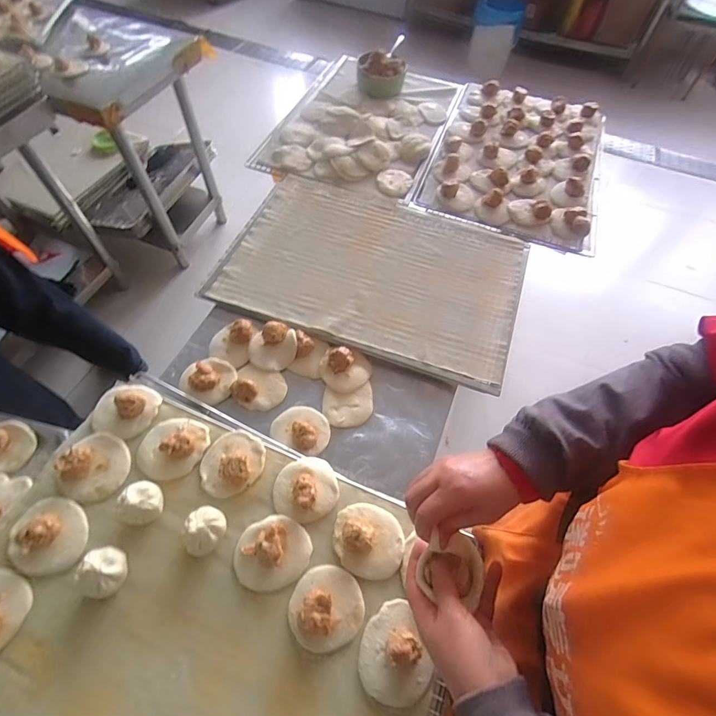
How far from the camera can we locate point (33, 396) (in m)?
1.066

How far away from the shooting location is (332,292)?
788mm

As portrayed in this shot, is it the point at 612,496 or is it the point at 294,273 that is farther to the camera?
the point at 294,273

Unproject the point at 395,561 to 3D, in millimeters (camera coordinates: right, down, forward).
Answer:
(50, 269, 520)

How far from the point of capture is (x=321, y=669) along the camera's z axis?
472 millimetres

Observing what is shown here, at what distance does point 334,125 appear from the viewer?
3.470 ft

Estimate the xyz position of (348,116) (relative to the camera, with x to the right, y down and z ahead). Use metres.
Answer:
(-0.025, -0.671, 1.079)

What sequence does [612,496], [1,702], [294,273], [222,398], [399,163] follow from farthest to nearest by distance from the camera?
[399,163]
[294,273]
[222,398]
[1,702]
[612,496]

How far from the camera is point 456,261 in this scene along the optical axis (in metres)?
0.849

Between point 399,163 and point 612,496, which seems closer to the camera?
point 612,496

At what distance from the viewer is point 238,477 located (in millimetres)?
545

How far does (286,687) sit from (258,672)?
0.037 m

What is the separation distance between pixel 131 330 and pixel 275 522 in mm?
1541

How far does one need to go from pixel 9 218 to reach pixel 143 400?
5.240 feet

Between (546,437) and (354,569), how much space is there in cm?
30.1

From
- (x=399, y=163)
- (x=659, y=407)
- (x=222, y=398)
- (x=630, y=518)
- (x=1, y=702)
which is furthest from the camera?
(x=399, y=163)

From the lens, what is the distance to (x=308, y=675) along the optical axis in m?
0.469

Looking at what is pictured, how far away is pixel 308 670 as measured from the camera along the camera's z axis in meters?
0.471

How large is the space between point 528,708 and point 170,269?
186.7 cm

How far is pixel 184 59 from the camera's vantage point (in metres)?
1.296

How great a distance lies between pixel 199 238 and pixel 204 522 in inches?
68.52

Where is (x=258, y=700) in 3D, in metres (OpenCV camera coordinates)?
(-0.115, 0.394, 0.455)

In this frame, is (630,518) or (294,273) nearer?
(630,518)
